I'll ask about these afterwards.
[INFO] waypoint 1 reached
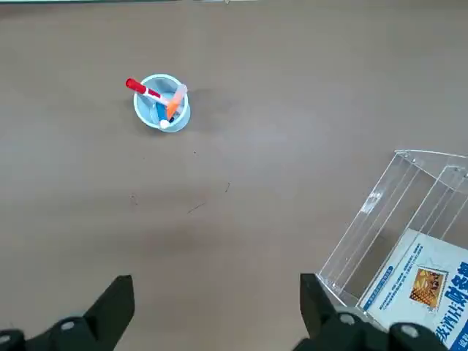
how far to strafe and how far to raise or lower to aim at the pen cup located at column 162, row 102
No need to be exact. Left 12 centimetres and up 15 centimetres.
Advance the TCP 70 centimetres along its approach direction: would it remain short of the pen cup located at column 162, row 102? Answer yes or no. No.
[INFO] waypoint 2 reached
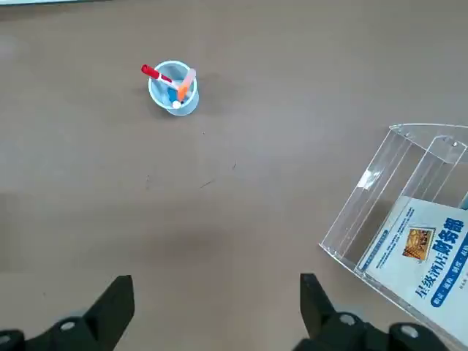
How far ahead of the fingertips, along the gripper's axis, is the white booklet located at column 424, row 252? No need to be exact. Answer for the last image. Around 30 centimetres.
